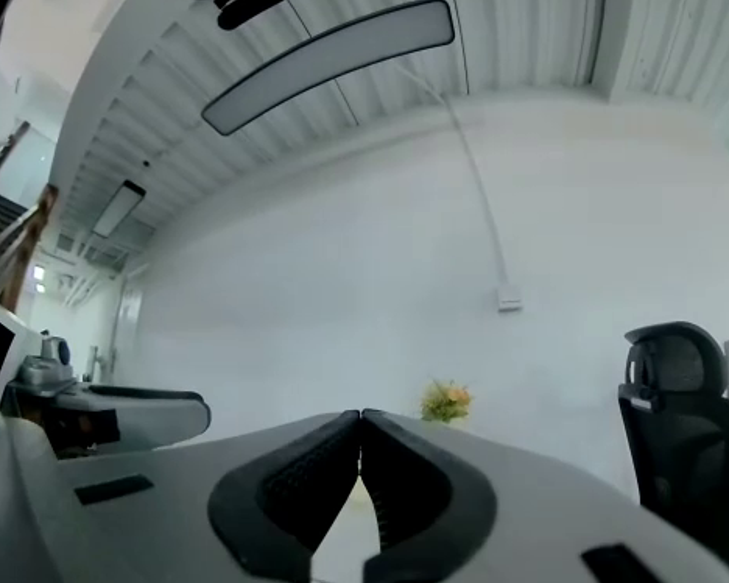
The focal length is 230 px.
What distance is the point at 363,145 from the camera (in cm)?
124.7

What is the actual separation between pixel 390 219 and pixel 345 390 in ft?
2.473

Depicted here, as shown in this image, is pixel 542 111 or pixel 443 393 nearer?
pixel 443 393

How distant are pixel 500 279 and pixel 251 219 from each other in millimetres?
1458

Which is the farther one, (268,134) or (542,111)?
(268,134)

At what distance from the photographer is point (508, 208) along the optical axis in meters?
0.840

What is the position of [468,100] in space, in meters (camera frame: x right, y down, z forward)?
(0.620, -1.139, 1.093)

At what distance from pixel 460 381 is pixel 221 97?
4.999 ft

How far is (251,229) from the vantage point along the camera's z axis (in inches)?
54.12

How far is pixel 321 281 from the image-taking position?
1.055m

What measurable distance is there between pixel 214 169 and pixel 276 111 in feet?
2.548

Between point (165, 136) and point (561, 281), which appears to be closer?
point (561, 281)

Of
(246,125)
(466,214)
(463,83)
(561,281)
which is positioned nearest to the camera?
(561,281)

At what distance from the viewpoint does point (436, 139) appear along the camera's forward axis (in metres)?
1.073

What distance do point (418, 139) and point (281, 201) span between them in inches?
34.84

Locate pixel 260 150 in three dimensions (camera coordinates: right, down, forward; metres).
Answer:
(-0.761, -1.034, 1.476)

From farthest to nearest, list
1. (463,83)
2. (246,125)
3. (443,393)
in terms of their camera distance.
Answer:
(246,125), (463,83), (443,393)

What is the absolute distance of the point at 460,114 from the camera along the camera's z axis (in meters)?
1.076

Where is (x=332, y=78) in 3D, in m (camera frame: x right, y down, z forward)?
(-0.133, -0.887, 0.767)

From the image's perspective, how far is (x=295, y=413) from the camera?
0.909 meters

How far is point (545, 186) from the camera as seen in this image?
801 millimetres

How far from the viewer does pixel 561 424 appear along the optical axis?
56.3cm

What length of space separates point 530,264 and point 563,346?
0.314 metres
